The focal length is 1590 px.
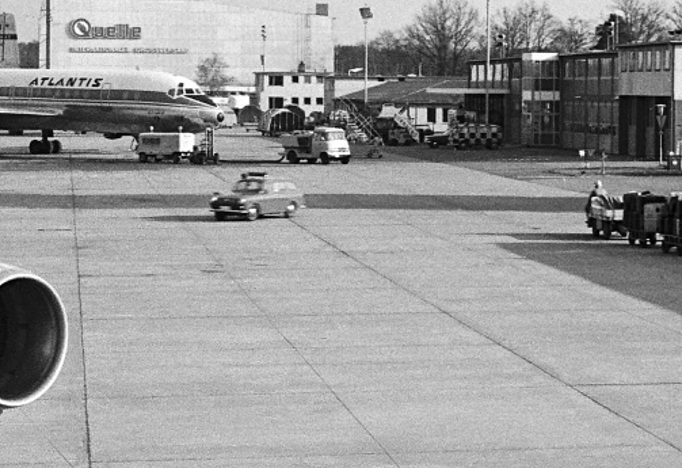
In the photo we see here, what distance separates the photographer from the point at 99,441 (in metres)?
21.6

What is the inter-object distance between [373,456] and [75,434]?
4244mm

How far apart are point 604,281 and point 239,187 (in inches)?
818

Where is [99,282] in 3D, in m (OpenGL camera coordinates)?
(-5.77, -1.16, -38.52)

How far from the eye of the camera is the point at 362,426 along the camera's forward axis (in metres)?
22.5

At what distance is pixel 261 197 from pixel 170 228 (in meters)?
4.99

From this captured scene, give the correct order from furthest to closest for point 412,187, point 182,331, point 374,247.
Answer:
point 412,187 → point 374,247 → point 182,331

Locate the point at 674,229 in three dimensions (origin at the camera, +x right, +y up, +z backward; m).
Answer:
(9.82, 0.11, -46.53)

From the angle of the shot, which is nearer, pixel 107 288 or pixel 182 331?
pixel 182 331

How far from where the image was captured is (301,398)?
24615mm

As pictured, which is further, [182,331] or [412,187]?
[412,187]

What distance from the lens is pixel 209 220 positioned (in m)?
55.8

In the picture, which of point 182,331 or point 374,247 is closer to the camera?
point 182,331

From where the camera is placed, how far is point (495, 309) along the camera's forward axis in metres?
34.4

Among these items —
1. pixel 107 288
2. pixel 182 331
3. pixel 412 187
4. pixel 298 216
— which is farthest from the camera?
pixel 412 187

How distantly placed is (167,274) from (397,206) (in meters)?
23.2

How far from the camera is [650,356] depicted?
93.4ft

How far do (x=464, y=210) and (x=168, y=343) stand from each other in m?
32.6

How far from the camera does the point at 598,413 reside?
23332 millimetres

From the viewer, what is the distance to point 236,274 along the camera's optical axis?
1596 inches

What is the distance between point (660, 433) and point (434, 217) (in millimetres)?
36253

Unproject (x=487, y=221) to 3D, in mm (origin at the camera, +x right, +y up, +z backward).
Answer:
(5220, 434, -56554)

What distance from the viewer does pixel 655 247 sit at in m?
48.5
